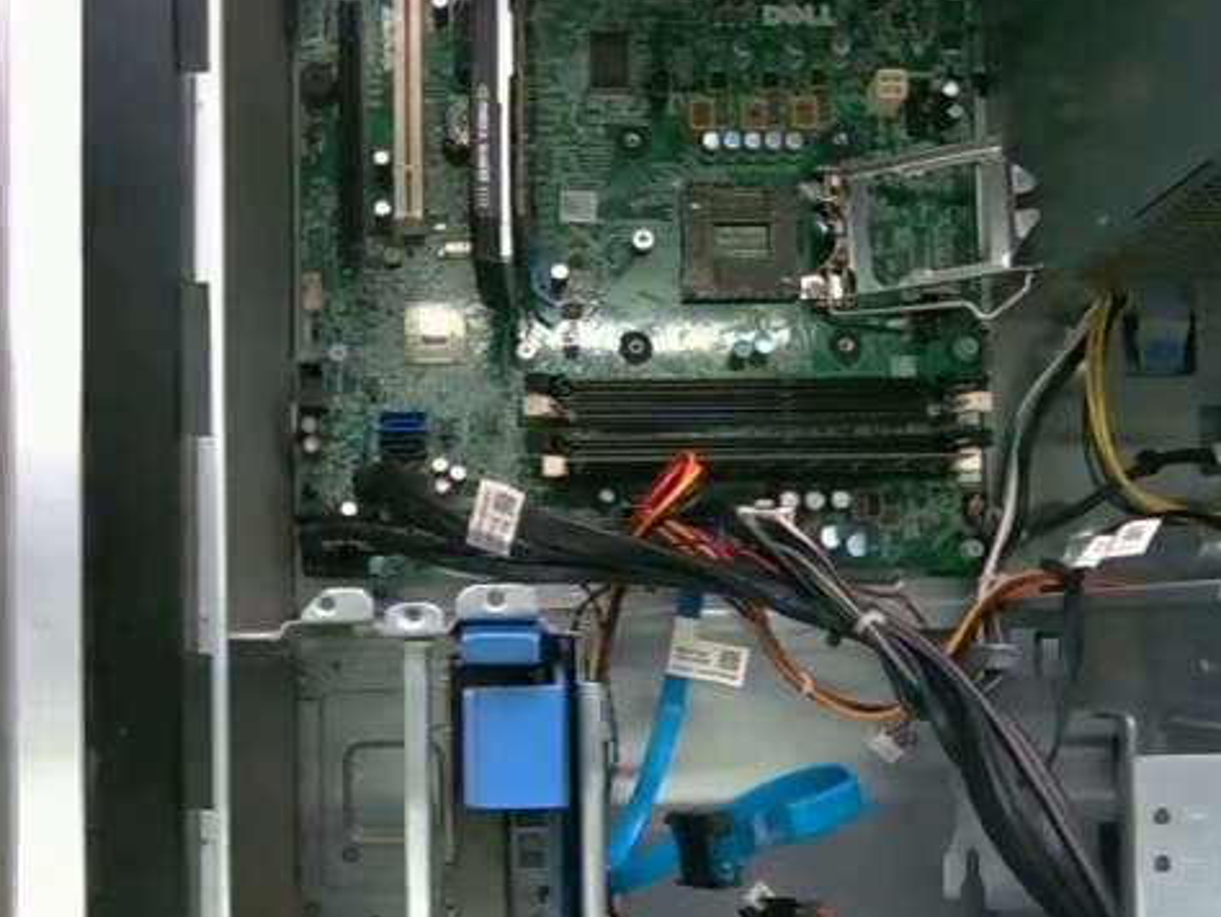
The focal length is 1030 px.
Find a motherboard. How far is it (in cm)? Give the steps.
Pixel: (624, 225)
Opposite edges: (300, 271), (983, 276)
Apparent span = sqrt((983 - 300)**2 + (276 - 271)**2) = 683 px
Physical span ~ 23.5 cm
Distance = focal length * physical span / apparent span = 1030 * 23.5 / 683 = 35.4 cm
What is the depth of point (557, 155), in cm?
36.5
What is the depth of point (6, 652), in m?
0.377
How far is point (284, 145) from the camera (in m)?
0.355
